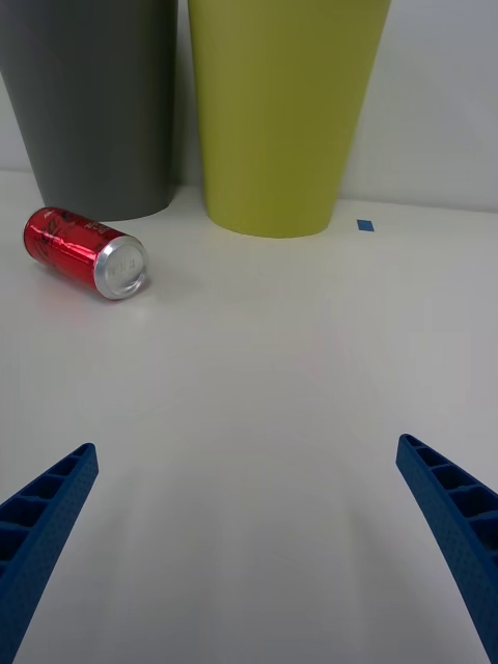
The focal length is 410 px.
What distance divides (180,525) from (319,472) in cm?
7.4

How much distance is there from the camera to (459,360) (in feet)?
0.962

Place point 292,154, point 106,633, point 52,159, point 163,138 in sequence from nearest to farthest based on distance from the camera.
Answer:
point 106,633 < point 292,154 < point 52,159 < point 163,138

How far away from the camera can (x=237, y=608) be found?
156 mm

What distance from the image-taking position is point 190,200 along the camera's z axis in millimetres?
548

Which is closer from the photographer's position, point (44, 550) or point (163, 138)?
point (44, 550)

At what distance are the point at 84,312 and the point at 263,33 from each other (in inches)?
10.64

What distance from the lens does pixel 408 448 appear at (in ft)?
0.463

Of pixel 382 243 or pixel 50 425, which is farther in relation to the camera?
pixel 382 243

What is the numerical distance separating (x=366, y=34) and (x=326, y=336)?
27.0 centimetres

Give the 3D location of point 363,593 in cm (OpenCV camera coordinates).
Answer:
(4.7, 10.6, 16.3)

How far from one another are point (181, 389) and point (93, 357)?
68 mm

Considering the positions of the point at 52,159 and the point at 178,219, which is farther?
the point at 178,219

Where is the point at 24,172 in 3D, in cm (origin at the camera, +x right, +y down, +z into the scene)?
(-33.8, -24.3, 61.1)

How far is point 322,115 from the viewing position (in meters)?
0.378

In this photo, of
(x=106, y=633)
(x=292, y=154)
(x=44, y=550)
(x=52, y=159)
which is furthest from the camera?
(x=52, y=159)

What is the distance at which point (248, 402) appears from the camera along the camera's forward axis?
247 mm

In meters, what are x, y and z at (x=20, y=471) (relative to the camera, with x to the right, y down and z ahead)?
(-0.112, 0.068, 0.199)

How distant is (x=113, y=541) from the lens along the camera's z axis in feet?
0.573

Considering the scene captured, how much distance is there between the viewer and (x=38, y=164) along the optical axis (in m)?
0.444

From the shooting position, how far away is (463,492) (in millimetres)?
115

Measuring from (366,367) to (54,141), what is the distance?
1.240 ft

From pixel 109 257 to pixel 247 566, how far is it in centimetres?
22.8
